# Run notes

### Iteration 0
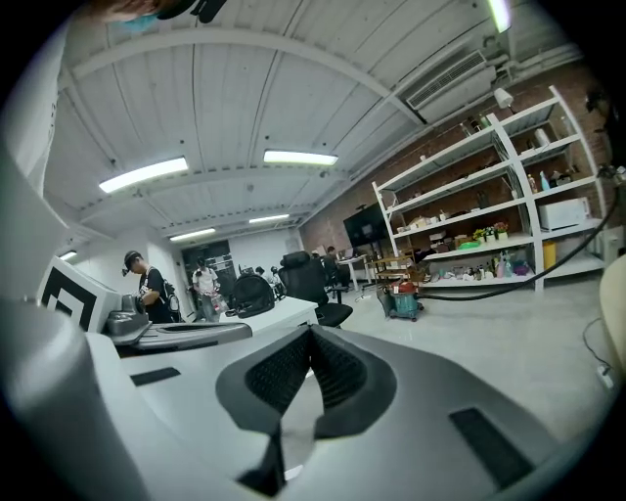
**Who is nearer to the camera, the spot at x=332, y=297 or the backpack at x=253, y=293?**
The backpack at x=253, y=293

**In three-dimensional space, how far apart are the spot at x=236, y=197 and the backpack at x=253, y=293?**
Approx. 3.01 m


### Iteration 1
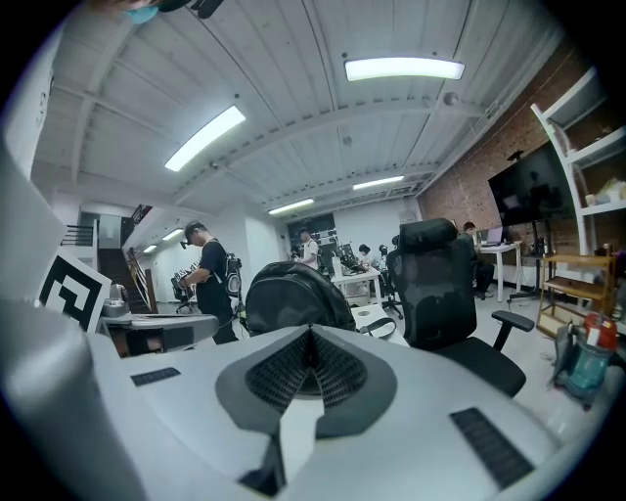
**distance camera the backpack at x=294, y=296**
Approx. 0.31 m

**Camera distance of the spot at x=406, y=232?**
Approx. 0.72 m

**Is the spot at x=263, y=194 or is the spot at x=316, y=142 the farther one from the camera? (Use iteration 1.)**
The spot at x=263, y=194


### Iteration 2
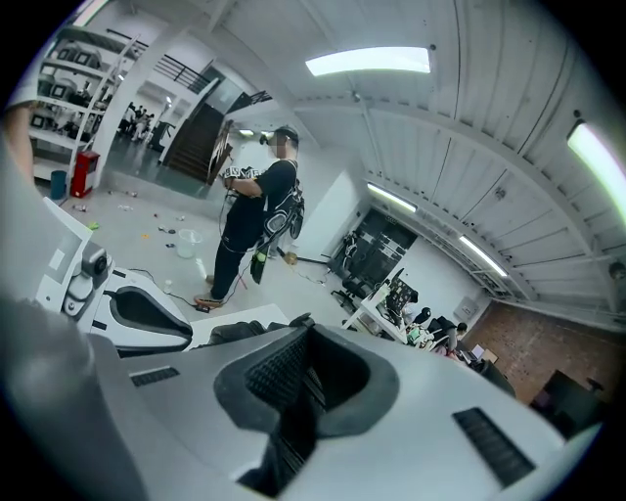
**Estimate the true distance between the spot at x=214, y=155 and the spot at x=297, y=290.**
Approx. 5.01 m

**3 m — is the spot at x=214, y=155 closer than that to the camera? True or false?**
False

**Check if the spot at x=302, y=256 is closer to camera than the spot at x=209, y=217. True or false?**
False

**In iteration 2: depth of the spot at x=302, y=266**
Approx. 3.63 m

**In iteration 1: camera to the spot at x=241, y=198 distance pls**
Approx. 3.35 m

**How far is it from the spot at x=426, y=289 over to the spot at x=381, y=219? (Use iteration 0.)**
Approx. 1.49 m

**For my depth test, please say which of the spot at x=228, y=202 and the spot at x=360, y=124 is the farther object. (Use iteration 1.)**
The spot at x=228, y=202

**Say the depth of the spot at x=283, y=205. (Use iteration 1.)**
Approx. 3.52 m

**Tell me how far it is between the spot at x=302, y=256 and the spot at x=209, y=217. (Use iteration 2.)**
Approx. 2.37 m

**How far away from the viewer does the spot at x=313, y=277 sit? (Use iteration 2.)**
Approx. 3.42 m

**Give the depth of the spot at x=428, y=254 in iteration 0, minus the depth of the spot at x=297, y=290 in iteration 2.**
-0.71 m

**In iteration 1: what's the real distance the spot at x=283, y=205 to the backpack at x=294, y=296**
Approx. 3.52 m

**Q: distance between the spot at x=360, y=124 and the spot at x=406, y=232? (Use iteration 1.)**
Approx. 2.10 m

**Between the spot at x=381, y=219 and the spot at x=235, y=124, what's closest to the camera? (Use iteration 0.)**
The spot at x=235, y=124

